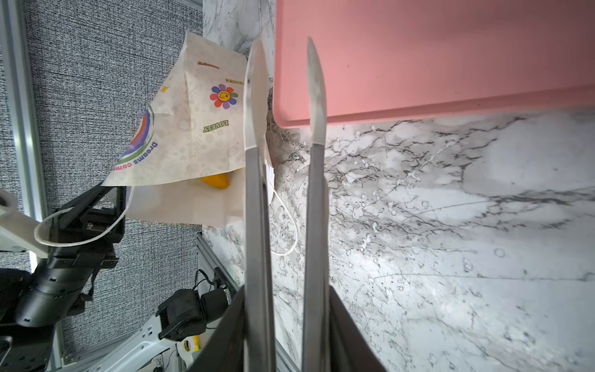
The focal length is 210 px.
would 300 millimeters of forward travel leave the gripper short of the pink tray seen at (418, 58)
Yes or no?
No
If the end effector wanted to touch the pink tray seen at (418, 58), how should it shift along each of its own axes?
It's 0.113 meters right, 0.094 meters up and 0.139 meters forward.
